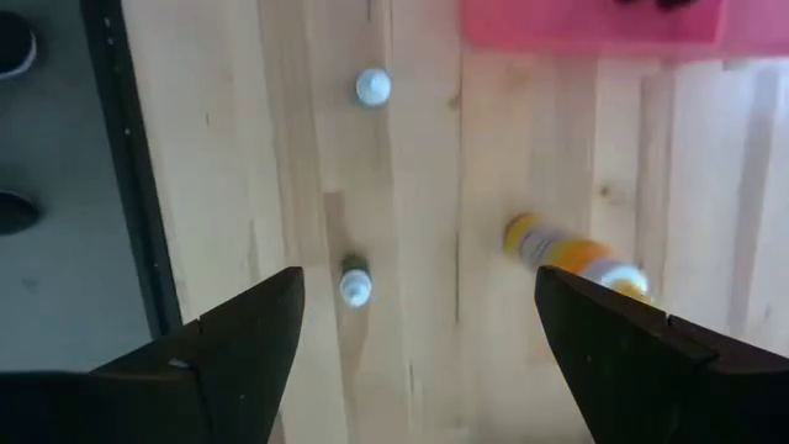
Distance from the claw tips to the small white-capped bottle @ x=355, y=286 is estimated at 12 cm.
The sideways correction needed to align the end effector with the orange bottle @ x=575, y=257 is 8 cm to the right.
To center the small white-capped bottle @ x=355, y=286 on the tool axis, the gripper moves 3 cm to the left and 6 cm down.
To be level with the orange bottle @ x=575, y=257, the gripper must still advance 8 cm.
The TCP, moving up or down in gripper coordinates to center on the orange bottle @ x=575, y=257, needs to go 3 cm down.
